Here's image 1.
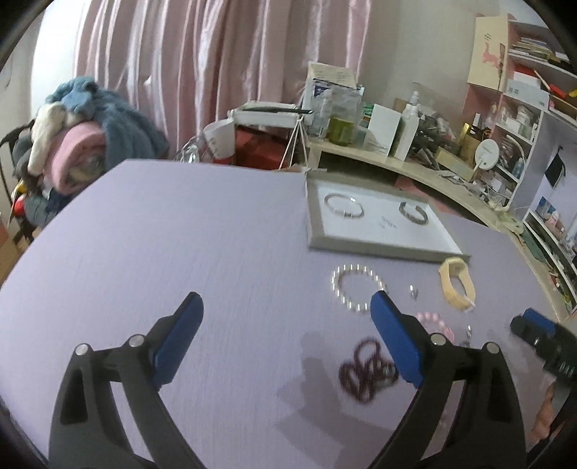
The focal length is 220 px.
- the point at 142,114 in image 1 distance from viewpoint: 0.807 m
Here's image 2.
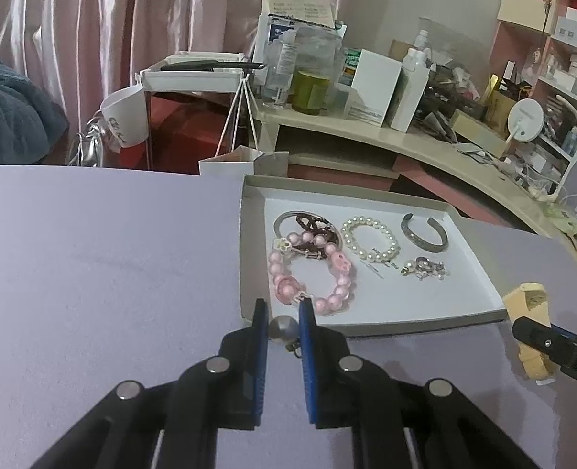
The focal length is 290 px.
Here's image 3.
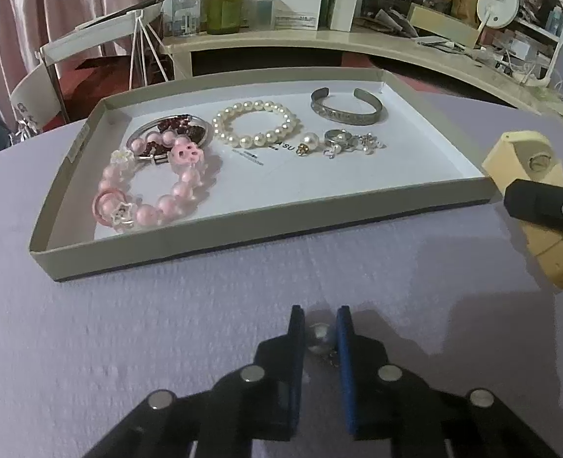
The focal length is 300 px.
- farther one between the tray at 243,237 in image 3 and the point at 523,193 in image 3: the tray at 243,237 in image 3
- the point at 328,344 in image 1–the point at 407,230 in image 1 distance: 0.272 m
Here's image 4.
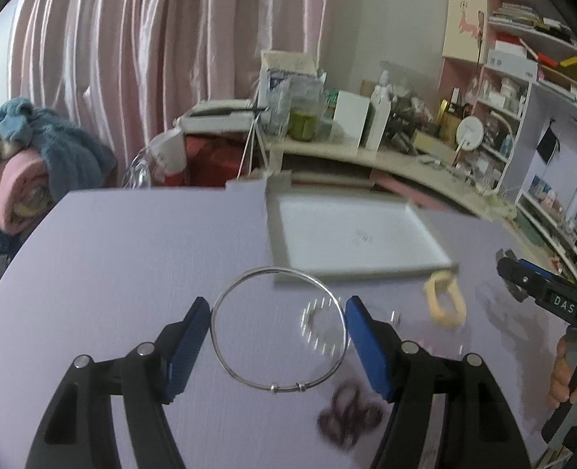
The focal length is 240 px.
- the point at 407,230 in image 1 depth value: 0.361 m
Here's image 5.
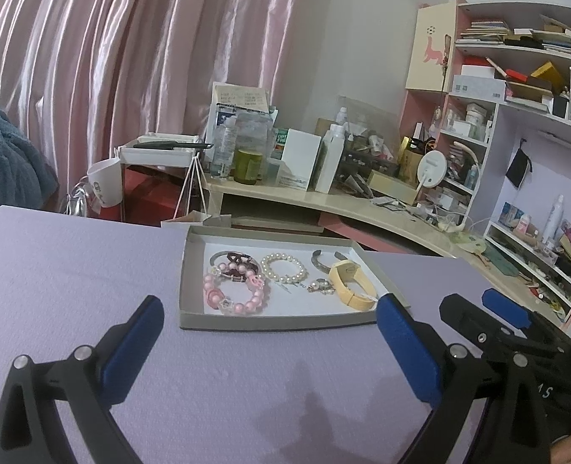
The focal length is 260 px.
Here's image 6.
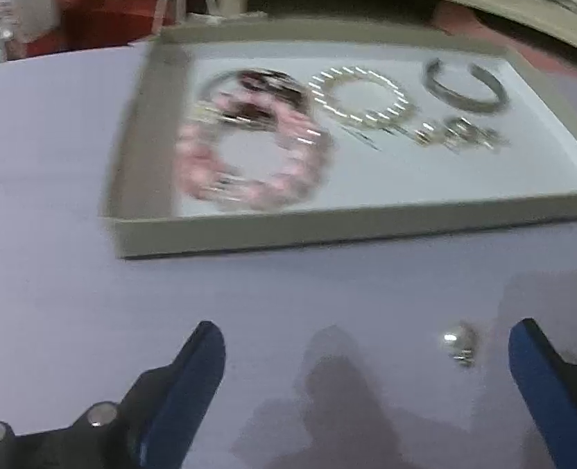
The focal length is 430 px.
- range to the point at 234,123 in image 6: 0.246 m
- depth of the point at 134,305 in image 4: 0.221 m
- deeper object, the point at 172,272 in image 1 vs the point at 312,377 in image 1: the point at 172,272 in image 1
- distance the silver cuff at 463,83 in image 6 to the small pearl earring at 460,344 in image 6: 0.232 m
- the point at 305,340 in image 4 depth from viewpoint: 0.225 m
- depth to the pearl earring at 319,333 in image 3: 0.118 m
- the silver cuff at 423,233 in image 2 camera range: 0.357 m
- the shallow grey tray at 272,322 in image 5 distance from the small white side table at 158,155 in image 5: 0.523 m
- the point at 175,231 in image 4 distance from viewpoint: 0.323 m
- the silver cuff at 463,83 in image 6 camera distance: 0.305 m
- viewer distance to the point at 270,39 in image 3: 0.505 m
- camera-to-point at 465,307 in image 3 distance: 0.130 m
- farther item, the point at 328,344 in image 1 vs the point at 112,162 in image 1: the point at 112,162 in image 1
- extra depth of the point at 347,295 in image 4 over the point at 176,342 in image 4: 0.204 m
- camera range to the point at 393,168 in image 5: 1.142 m
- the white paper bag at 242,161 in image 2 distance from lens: 0.562 m
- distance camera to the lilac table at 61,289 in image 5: 0.215 m
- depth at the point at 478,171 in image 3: 0.190 m
